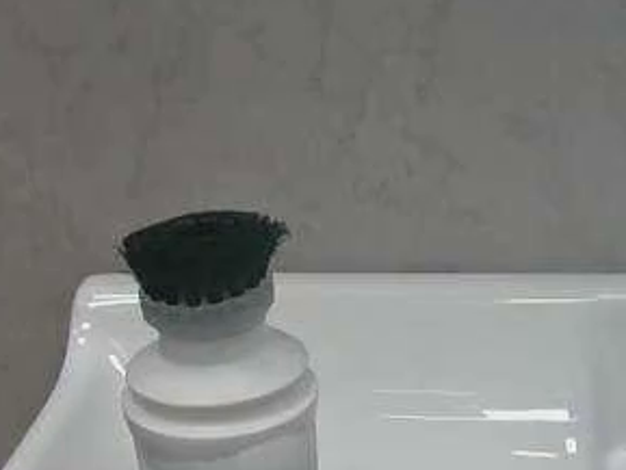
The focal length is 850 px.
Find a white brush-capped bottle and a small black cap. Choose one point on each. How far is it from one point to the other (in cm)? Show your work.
White brush-capped bottle: pixel (219, 401), depth ≈ 15.6 cm
Small black cap: pixel (200, 256), depth ≈ 15.5 cm
Gap in the image plane ≈ 2.7 cm
Depth gap = 15.6 − 15.5 = 0.1 cm
Total distance = √(gap in the image plane² + depth gap²) = √(2.7² + 0.1²) = 2.7 cm
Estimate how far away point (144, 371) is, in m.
0.164
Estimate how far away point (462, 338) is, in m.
0.345
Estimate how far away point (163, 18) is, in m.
0.345
